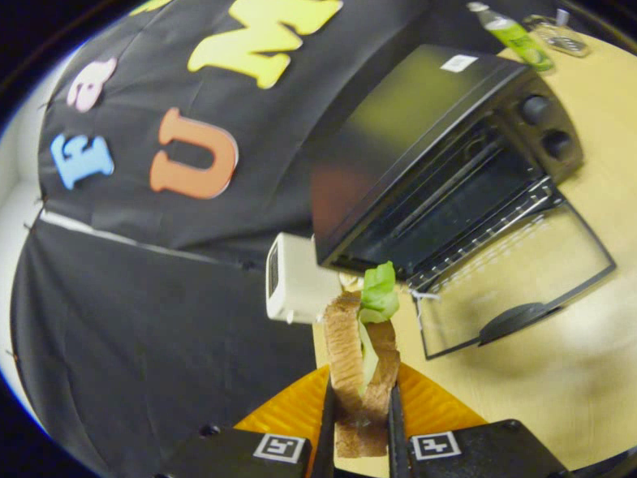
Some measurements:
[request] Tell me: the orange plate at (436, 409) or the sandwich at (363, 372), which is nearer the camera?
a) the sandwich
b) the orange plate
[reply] b
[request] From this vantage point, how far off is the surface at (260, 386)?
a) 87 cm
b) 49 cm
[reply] a
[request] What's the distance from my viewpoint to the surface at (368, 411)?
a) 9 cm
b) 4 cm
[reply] a
